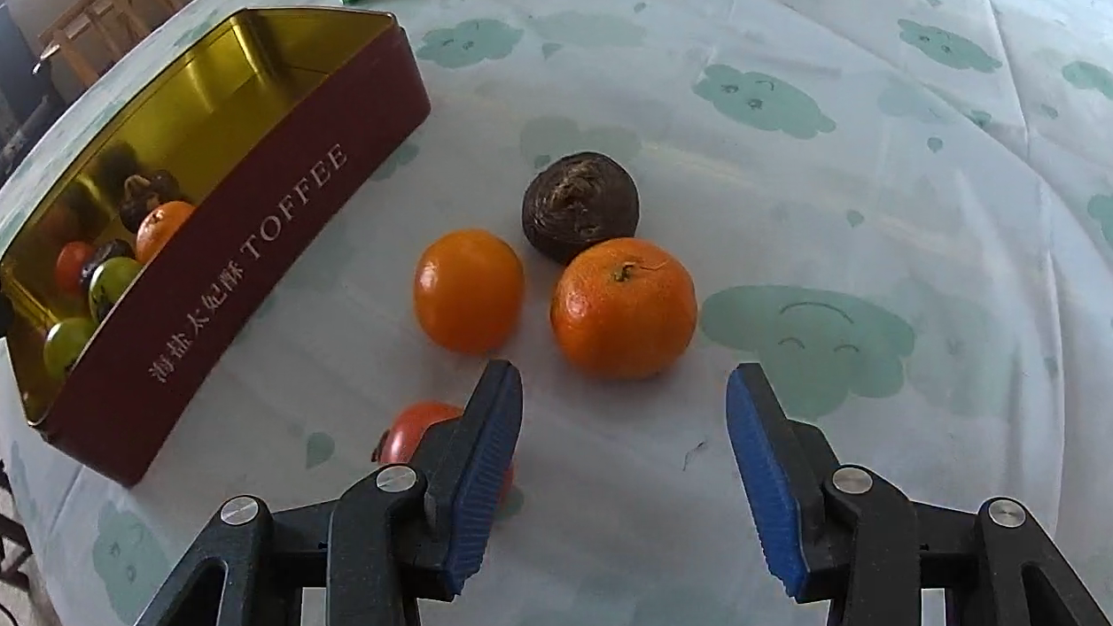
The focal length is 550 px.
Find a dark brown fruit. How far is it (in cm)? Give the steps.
Position in the image: (581, 203)
Edges: (523, 228), (632, 181)
Span in the image = √((632 - 523)² + (228 - 181)²) = 119 px
Physical span ≈ 3.9 cm
Distance from the camera = focal length · physical span / span in the image = 550 · 3.9 / 119 = 18.0 cm
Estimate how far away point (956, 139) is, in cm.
21.2
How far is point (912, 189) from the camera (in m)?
0.20
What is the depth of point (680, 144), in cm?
22.1
